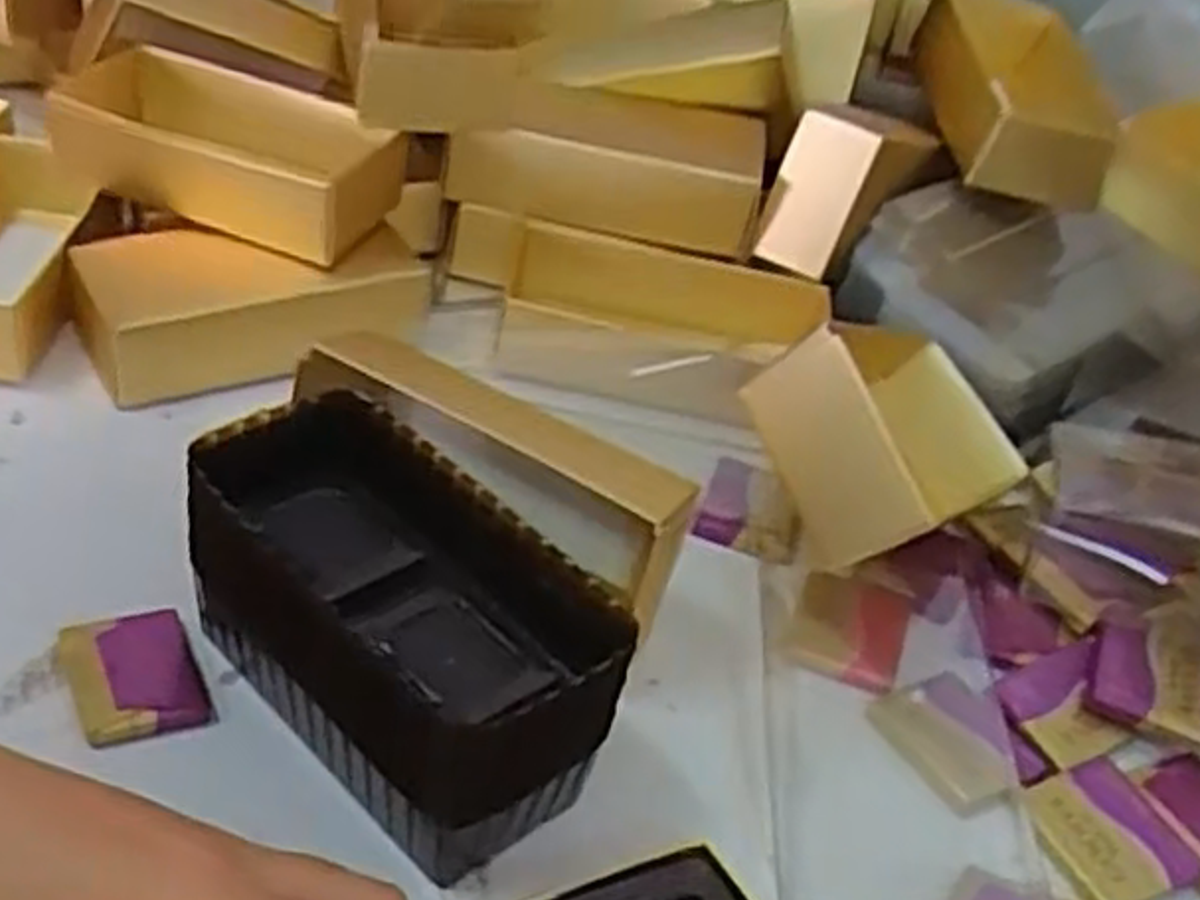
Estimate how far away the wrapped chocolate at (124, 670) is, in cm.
35.6
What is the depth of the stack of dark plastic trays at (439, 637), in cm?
34.1
